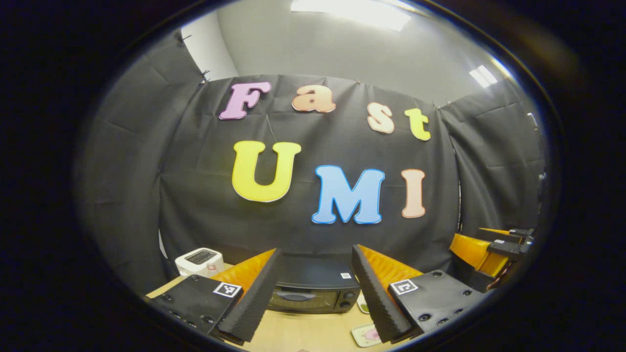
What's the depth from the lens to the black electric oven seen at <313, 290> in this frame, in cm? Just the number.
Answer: 34.8
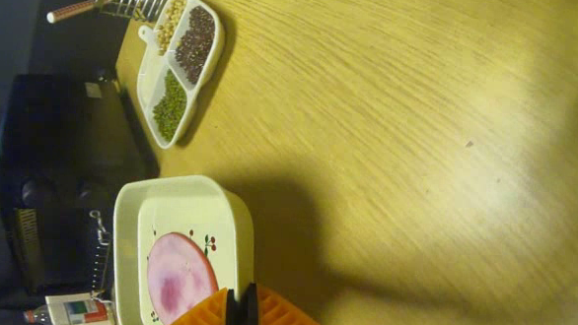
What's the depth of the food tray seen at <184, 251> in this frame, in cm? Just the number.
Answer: 18.0
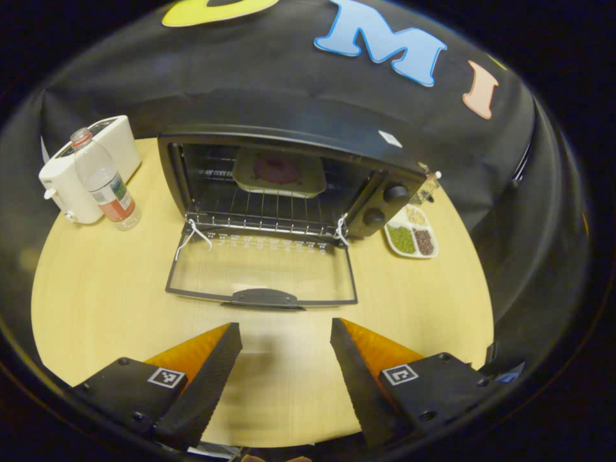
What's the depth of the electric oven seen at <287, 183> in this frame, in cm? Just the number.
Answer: 33.6
